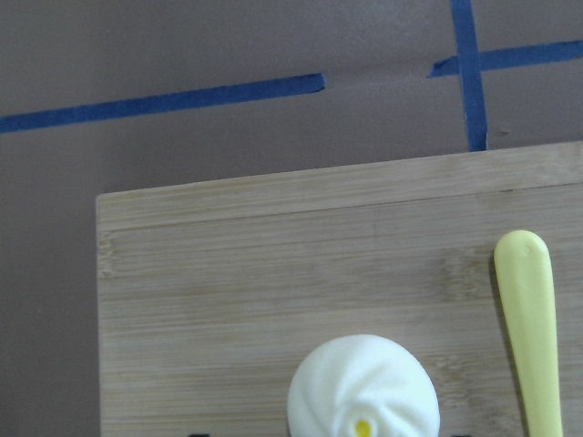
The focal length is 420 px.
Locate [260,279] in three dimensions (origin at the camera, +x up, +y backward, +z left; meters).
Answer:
(-0.028, -0.193, 0.015)

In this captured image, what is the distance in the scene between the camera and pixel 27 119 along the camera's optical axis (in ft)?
0.766

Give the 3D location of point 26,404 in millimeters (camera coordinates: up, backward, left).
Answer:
(-97, -216, 137)

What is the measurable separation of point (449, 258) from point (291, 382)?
0.089 metres

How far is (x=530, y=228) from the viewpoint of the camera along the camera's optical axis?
0.181 metres

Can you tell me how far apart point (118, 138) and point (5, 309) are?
10.9cm

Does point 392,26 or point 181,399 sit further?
point 392,26

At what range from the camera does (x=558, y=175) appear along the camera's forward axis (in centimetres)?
18.2

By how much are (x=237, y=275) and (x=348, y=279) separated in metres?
0.051

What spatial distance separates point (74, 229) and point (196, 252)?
0.075 m

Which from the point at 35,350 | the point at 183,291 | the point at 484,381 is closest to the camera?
the point at 484,381

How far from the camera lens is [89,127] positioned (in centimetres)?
22.9

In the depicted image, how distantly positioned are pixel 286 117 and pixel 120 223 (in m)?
0.098

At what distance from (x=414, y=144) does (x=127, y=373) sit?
0.574 ft

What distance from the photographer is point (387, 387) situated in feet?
0.508

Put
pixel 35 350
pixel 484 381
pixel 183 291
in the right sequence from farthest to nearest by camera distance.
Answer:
pixel 35 350 → pixel 183 291 → pixel 484 381

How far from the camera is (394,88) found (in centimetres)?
21.1

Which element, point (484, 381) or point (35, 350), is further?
point (35, 350)

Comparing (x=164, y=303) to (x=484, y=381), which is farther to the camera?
(x=164, y=303)

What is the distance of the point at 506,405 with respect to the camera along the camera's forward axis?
174 mm

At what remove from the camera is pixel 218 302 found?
195 millimetres

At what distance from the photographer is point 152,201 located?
0.204 metres

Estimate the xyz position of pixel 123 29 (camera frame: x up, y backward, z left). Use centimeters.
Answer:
(10.4, -23.2, 9.3)
